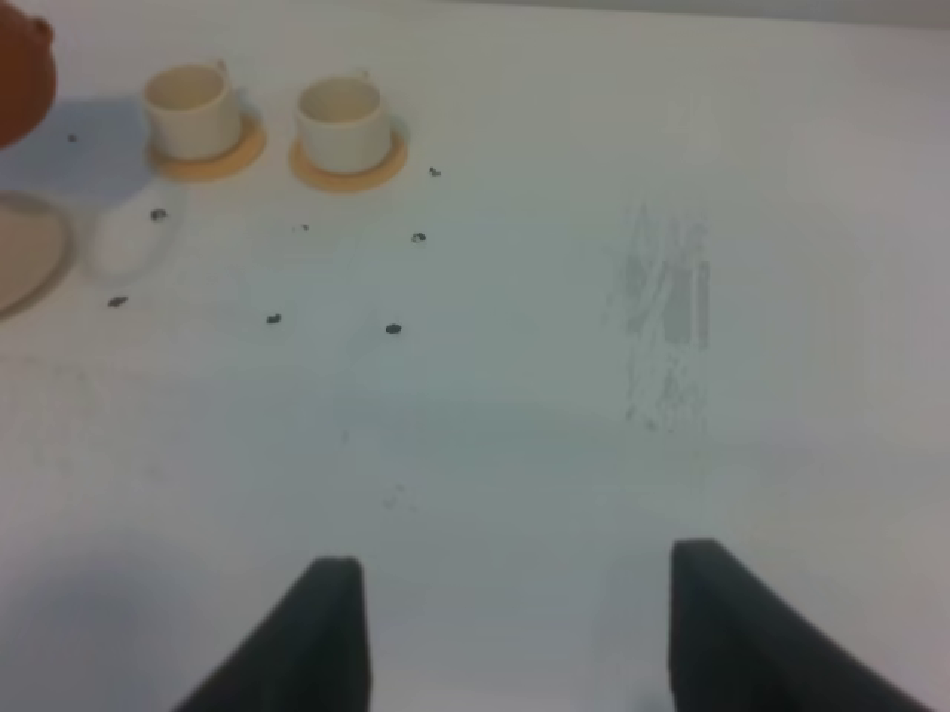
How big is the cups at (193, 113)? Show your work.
Real size ≈ 6.0 cm
Endpoints: (185, 66), (201, 161)
Size in pixels = √((201 - 185)² + (161 - 66)²) = 96 px
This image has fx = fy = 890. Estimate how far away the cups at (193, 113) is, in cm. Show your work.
Depth = focal length × real size / size in pixels = 890 × 6.0 / 96 = 55.6 cm
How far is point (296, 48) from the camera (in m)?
0.66
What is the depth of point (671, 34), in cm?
65.7
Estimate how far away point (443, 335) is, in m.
0.47
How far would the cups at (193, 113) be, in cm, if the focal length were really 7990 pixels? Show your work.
Depth = focal length × real size / size in pixels = 7990 × 6.0 / 96 = 499.4 cm
